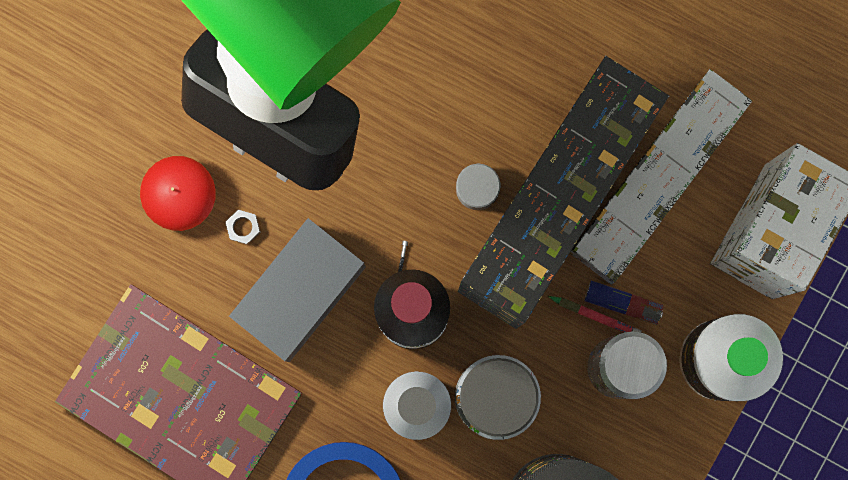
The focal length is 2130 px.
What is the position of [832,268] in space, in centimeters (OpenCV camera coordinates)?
(52.4, 3.7, 272.9)

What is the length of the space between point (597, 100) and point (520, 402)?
0.246 meters

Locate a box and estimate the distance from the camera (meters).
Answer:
(785, 223), 1.654 meters

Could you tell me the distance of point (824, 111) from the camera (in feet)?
5.973

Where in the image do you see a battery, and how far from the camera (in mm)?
(624, 302), 1791 mm

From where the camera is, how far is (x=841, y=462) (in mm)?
2711

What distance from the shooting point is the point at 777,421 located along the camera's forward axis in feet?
8.906

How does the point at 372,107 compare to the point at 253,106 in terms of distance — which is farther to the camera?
the point at 372,107

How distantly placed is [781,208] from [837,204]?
4.4 cm

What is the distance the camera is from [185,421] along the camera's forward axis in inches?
70.19

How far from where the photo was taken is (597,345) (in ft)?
5.841

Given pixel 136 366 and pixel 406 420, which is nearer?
pixel 406 420

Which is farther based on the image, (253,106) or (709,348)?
(709,348)

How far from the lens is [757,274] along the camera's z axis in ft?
5.614

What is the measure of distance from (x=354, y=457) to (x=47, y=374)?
10.69 inches

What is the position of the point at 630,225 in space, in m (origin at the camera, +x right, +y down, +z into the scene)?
(0.172, -0.012, 1.776)

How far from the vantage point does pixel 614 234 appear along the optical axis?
69.88 inches

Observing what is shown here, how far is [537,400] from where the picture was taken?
1.683m
